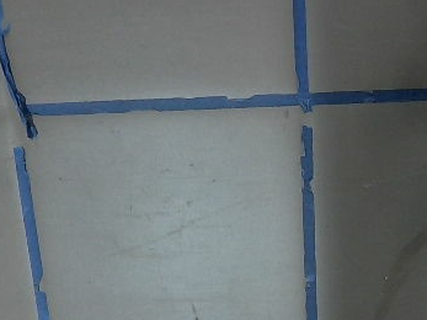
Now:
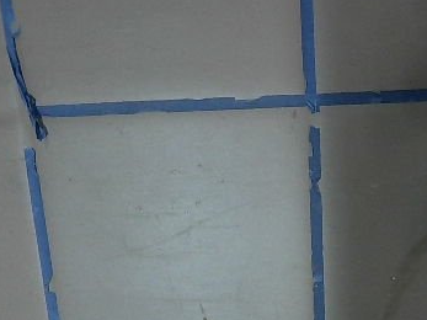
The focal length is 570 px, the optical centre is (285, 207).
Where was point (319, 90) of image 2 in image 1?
[311, 89]
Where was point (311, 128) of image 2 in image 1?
[304, 127]
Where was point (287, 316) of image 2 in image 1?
[279, 316]
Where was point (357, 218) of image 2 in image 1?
[349, 218]
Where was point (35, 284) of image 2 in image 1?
[25, 285]
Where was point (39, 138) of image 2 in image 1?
[31, 137]
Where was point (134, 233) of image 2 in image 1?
[125, 232]
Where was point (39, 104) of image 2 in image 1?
[30, 102]
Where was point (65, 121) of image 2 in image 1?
[56, 120]
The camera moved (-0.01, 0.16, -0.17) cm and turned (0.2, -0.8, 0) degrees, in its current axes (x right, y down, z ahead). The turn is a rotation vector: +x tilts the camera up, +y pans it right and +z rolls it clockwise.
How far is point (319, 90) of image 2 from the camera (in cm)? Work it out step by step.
In image 1: (311, 89)
Lens distortion: small
Corrected for the turn = (311, 89) rotated by (-0.2, 0.8, 0) degrees = (319, 91)
Parallax in y = 91 - 90 = 1 px, too small to triangulate
Depth by eye ≈ 46.4 cm
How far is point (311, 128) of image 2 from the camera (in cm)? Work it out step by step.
In image 1: (304, 127)
Lens distortion: small
Corrected for the turn = (304, 127) rotated by (-0.2, 0.8, 0) degrees = (312, 129)
Parallax in x = 312 - 311 = 1 px, too small to triangulate
Depth by eye ≈ 47.2 cm
